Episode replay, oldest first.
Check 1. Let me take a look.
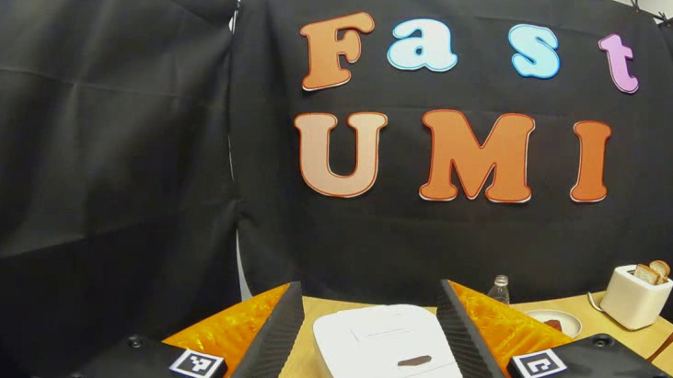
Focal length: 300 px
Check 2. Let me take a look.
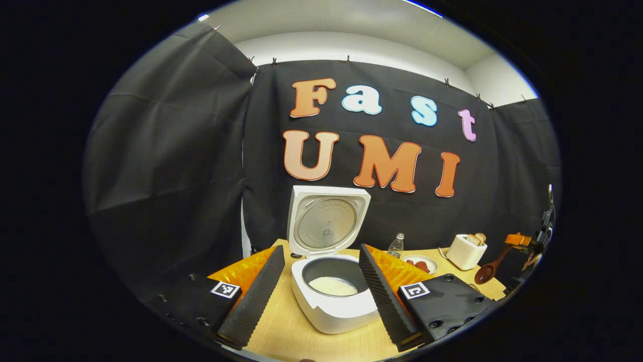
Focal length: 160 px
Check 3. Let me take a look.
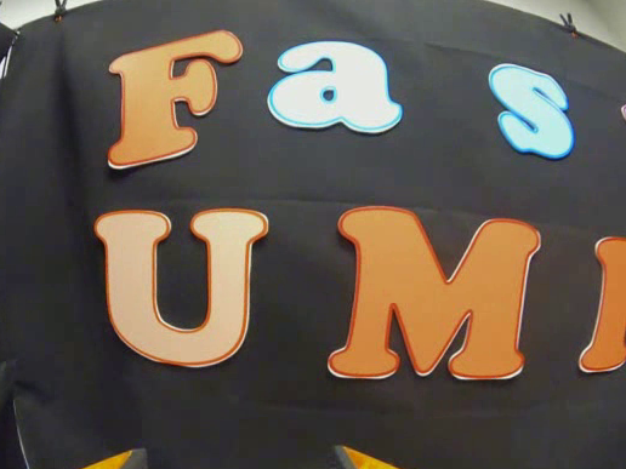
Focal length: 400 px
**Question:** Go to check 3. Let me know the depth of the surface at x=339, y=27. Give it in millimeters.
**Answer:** Approximately 668 mm.

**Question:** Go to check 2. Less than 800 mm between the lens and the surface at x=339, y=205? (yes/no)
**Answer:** Yes.

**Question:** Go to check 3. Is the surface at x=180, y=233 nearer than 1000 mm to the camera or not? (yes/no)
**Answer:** Yes.

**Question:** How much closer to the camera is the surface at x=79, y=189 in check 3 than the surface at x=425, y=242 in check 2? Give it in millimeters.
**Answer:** 165 mm.

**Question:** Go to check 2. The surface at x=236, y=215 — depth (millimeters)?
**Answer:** Approximately 891 mm.

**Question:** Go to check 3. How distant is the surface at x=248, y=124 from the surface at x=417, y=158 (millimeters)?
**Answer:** Approximately 290 mm.

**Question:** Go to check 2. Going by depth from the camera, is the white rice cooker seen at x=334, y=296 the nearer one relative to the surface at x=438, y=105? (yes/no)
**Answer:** Yes.

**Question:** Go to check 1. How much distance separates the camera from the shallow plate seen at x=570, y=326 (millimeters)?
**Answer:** Approximately 510 mm.

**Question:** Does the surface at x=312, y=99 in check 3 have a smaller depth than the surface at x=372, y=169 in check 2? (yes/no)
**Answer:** Yes.

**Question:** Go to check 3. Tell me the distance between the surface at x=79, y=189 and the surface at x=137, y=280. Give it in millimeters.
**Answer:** Approximately 242 mm.

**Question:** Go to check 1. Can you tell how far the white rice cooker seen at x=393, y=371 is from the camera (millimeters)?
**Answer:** Approximately 295 mm.

